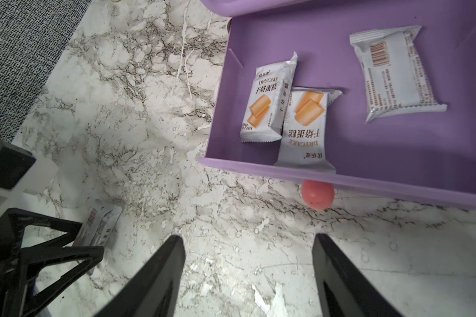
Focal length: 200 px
How far sideways must you move the gripper to be aligned with the purple bottom drawer seen at <438, 158>?
Close to 0.147 metres right.
Is the purple bottom drawer seen at <438, 158> beyond where the jaws end up after a 0.04 metres advance along their pointing direction? Yes or no?
Yes
